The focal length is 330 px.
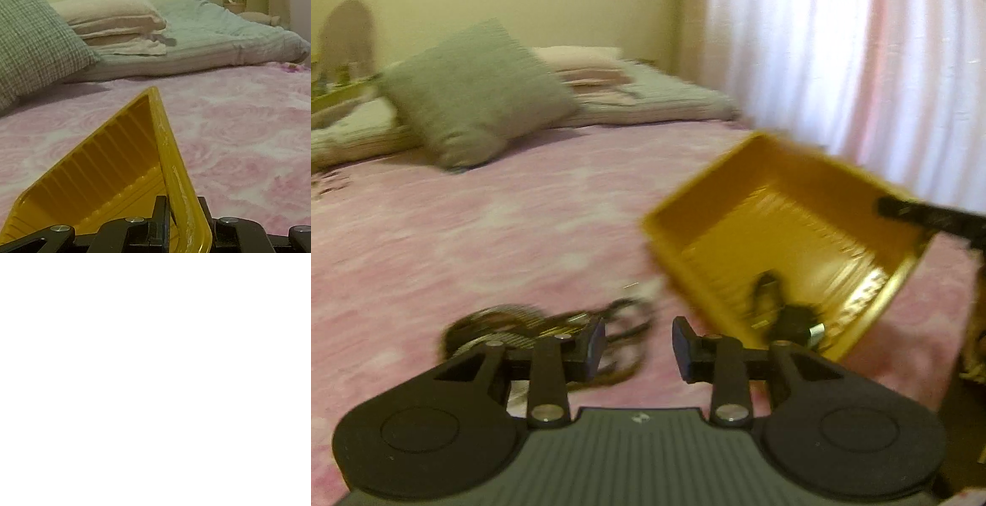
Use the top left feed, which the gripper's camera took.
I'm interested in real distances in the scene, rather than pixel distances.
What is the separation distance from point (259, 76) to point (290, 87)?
135 millimetres

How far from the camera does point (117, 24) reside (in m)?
0.973

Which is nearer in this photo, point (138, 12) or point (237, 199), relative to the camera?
point (237, 199)

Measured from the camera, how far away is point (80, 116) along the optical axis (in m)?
0.729

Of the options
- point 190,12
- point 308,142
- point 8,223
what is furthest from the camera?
point 190,12

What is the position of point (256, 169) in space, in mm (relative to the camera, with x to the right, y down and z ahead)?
(145, 63, 471)

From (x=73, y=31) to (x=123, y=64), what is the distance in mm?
178

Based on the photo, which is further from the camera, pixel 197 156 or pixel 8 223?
pixel 197 156

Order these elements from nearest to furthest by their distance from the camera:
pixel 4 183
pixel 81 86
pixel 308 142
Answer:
pixel 4 183 < pixel 308 142 < pixel 81 86

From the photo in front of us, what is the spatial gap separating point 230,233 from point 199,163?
42.6cm

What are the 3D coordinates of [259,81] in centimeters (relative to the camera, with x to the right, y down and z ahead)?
(27.4, -12.0, 86.9)

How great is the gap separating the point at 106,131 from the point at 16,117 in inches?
19.17

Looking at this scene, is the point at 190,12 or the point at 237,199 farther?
the point at 190,12

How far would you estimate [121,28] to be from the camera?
0.981 meters

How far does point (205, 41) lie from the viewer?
3.296 feet

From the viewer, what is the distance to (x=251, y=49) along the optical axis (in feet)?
3.341

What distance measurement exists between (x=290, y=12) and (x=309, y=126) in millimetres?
1526

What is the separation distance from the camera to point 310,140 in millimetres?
530

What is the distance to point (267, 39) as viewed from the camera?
102.7 centimetres

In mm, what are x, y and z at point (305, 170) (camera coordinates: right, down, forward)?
(210, 63, 442)

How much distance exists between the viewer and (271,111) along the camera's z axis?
2.202 feet

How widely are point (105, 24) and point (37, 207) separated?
725mm

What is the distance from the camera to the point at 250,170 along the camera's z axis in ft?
1.555
